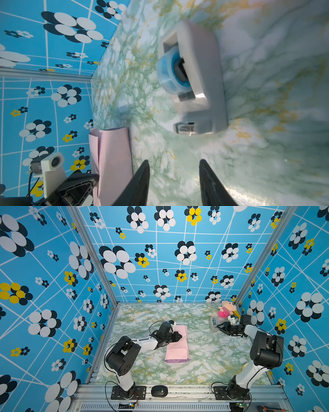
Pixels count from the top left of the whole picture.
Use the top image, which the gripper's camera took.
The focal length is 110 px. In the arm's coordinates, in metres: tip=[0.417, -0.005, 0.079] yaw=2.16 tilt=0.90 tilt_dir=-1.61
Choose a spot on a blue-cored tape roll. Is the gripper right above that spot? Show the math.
Blue-cored tape roll: pixel (167, 74)
Where the gripper would land: (212, 143)
Error right in the image: about -0.013 m
Error up in the image: about 0.072 m
Image right, in the arm's axes = (cos(yaw), sin(yaw)) = (cos(2.16), sin(2.16)) = (-0.556, 0.831)
Image up, in the arm's axes = (-sin(yaw), cos(yaw)) = (-0.831, -0.556)
Move = error right * image right + error up * image up = -0.013 * (-0.556, 0.831) + 0.072 * (-0.831, -0.556) = (-0.053, -0.051) m
Goal = tip + move = (0.417, -0.005) + (-0.053, -0.051) = (0.364, -0.056) m
Length of the move = sqrt((-0.053)^2 + (-0.051)^2) = 0.074 m
Lined up (within 0.02 m)? 0.074 >= 0.02, so no
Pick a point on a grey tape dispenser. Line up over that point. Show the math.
Grey tape dispenser: pixel (201, 71)
Where the gripper would land: (212, 143)
Error right in the image: about 0.009 m (as if seen from straight overhead; perspective puts the point's pixel left of the landing spot)
Error up in the image: about 0.076 m
Image right, in the arm's axes = (cos(yaw), sin(yaw)) = (cos(2.16), sin(2.16)) = (-0.556, 0.831)
Image up, in the arm's axes = (-sin(yaw), cos(yaw)) = (-0.831, -0.556)
Move = error right * image right + error up * image up = 0.009 * (-0.556, 0.831) + 0.076 * (-0.831, -0.556) = (-0.068, -0.035) m
Goal = tip + move = (0.417, -0.005) + (-0.068, -0.035) = (0.349, -0.040) m
Length of the move = sqrt((-0.068)^2 + (-0.035)^2) = 0.076 m
Lined up to begin with (within 0.02 m)? 0.076 >= 0.02, so no
